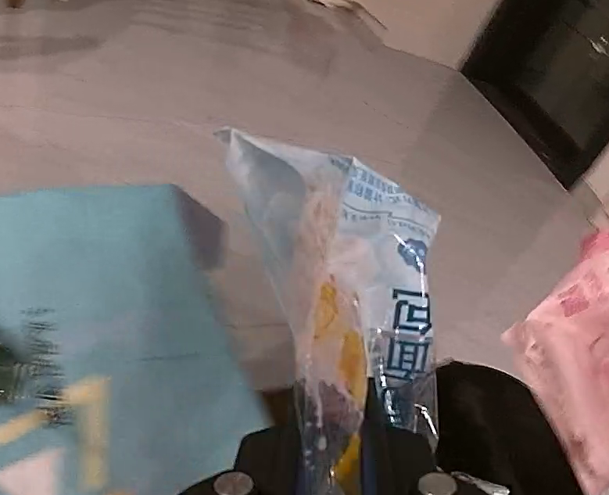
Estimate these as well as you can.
<question>How far from the camera would you say pixel (285, 130) is?</question>
<answer>1213mm.</answer>
<question>Distance from pixel (192, 37) to pixel (2, 482)?</question>
<answer>1502mm.</answer>
<question>Find the depth of pixel (23, 251).</question>
<answer>317mm.</answer>
<question>hey which is further back, pixel (115, 263) or pixel (192, 37)</question>
<answer>Pixel (192, 37).</answer>
